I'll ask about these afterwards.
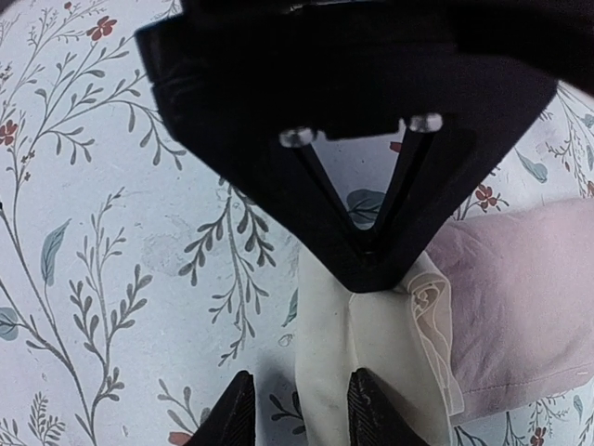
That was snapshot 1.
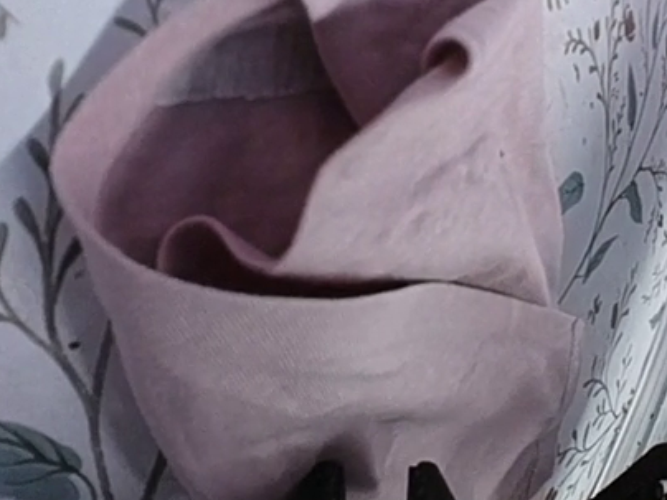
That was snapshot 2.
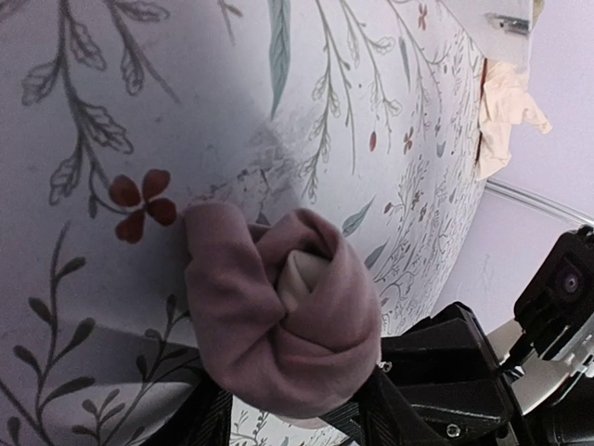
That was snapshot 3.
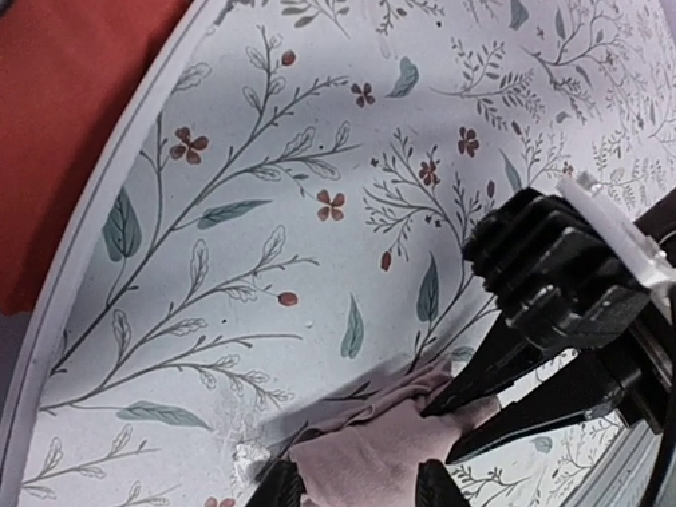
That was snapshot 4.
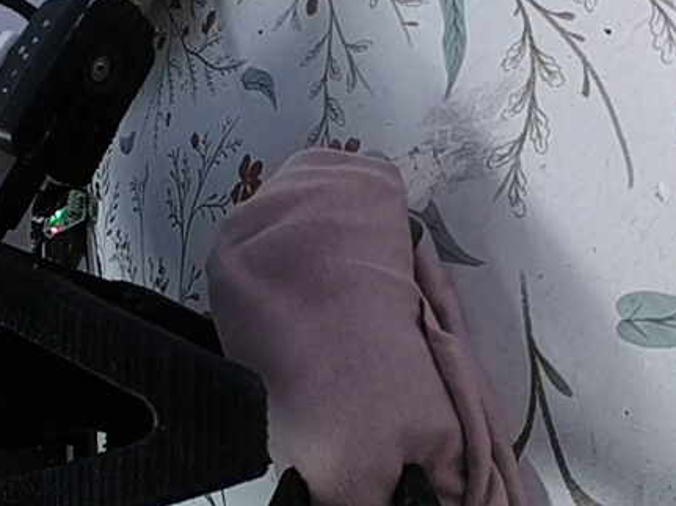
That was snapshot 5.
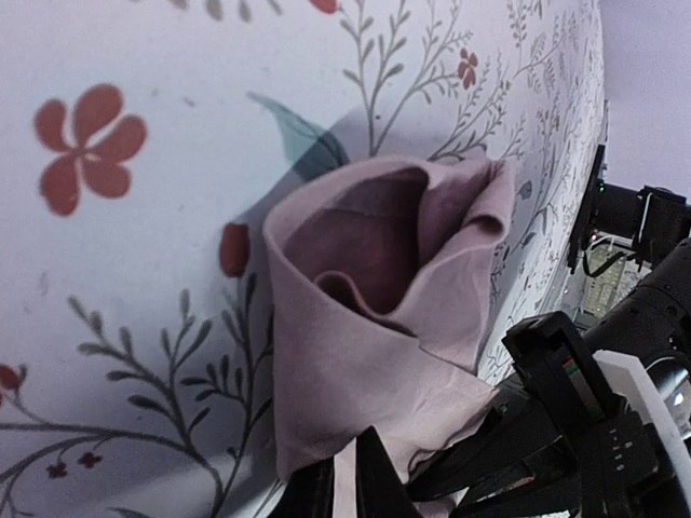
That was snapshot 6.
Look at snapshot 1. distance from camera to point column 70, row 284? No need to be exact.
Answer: The depth is 10 cm.
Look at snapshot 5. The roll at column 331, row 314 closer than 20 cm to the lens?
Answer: yes
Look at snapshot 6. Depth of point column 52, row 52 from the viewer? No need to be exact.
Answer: 3 cm, roughly.
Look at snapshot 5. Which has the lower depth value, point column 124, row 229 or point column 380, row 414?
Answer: Point column 380, row 414 sits closer.
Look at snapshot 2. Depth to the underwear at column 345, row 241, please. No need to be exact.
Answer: The depth is 8 cm.
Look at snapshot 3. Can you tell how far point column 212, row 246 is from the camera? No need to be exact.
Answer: 6 cm, roughly.
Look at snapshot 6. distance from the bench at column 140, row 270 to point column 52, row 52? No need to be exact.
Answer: About 3 cm apart.
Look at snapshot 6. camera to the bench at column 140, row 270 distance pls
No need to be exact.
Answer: About 5 cm.
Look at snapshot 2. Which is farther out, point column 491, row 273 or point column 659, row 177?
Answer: The more distant is point column 659, row 177.
